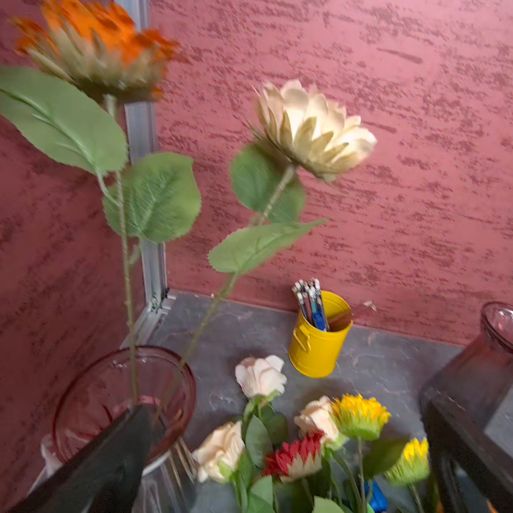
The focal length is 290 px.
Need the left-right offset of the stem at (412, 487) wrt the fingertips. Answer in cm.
17.3 to the right
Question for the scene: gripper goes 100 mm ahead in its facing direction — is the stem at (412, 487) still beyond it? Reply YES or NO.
YES.
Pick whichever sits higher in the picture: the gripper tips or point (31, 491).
The gripper tips.
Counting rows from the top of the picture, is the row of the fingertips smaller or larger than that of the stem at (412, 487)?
Smaller.
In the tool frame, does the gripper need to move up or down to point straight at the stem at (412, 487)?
down
